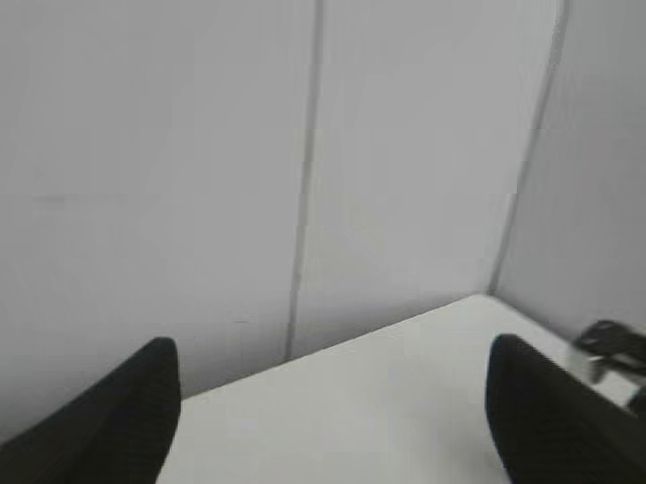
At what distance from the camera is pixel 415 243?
765mm

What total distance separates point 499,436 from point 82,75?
0.42 meters

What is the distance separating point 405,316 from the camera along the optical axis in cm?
83.4

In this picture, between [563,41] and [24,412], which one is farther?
[563,41]

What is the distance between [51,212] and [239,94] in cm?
20.3

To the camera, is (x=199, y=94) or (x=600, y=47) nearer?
(x=199, y=94)

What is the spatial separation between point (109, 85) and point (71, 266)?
0.569ft

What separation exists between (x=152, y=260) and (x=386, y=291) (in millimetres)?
382

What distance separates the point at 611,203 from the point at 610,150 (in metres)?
0.08

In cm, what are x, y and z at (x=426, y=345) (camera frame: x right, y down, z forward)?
(14.7, 17.2, 72.5)

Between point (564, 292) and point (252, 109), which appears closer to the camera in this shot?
point (252, 109)

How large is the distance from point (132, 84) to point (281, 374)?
1.241 feet

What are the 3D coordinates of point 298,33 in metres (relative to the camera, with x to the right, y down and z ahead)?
(-0.028, -0.198, 0.505)

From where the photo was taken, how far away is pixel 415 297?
0.83 metres

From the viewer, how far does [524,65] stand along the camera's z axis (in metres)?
0.74

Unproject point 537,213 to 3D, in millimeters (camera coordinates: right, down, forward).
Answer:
(359, -25, 845)

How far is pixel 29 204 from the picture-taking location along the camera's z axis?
1.393 feet

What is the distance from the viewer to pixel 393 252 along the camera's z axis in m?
0.74

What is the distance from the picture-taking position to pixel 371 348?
2.284ft

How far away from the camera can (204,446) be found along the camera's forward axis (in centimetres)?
50.7

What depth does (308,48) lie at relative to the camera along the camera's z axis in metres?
0.52
